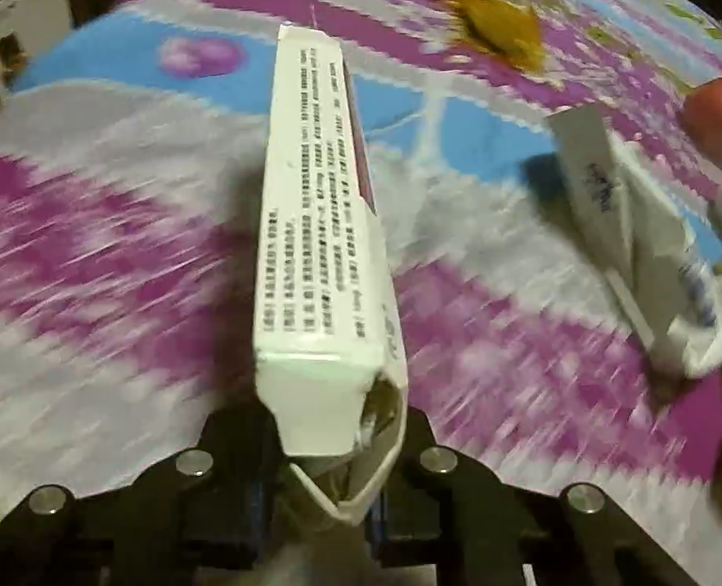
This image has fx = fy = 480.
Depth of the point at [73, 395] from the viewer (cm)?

10.4

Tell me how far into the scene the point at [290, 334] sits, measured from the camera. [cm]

8.4

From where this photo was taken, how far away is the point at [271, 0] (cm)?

23.8

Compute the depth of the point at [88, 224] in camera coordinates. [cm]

13.2

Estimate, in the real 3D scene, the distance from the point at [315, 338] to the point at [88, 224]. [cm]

9.5

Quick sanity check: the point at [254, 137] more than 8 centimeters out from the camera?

Yes.

